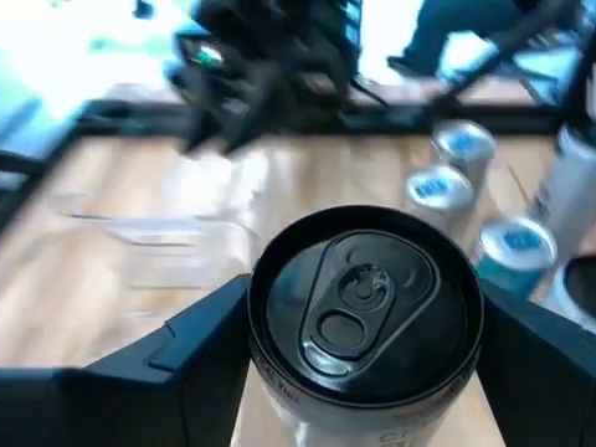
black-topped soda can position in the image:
365,309
